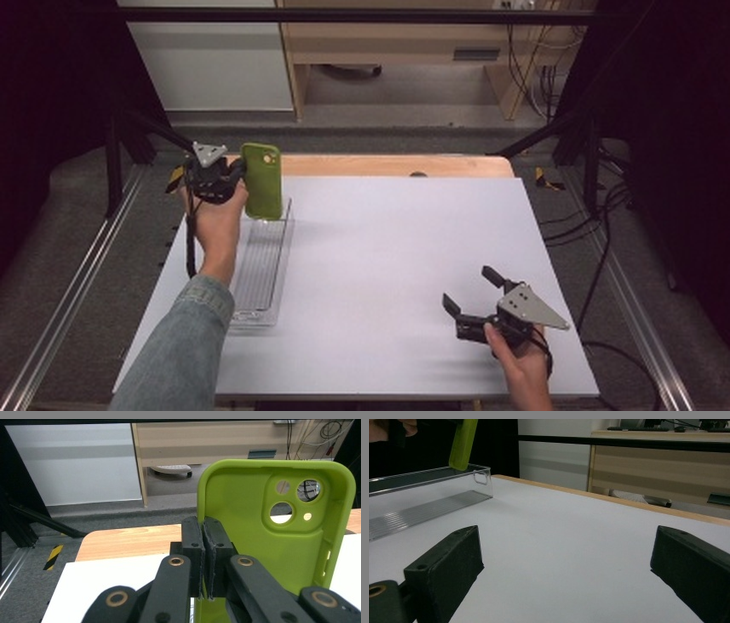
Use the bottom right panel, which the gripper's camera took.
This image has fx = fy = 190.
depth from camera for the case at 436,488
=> 0.351 m.
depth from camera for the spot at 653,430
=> 1.364 m.
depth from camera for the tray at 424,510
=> 0.345 m.
